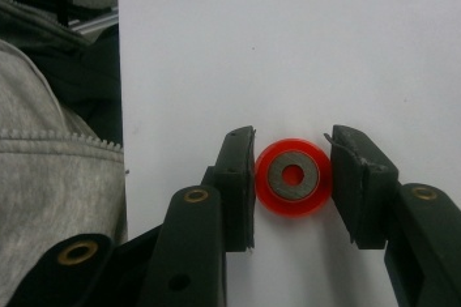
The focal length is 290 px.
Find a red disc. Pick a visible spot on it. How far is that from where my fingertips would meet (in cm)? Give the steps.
Where the fingertips would meet: pixel (294, 173), depth ≈ 11.2 cm
Red disc: pixel (289, 207), depth ≈ 9.2 cm
Forward = object depth - fingertip depth = 9.2 - 11.2 = -2.0 cm
Right of the fingertips ≈ -0.3 cm
Down from the fingertips ≈ 1.0 cm
Straight-line distance = sqrt(forward^2 + right^2 + down^2) = sqrt((-2.0)^2 + (-0.3)^2 + 1.0^2) = 2.3 cm
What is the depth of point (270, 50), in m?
0.136
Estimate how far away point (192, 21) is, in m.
0.150
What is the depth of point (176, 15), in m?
0.154
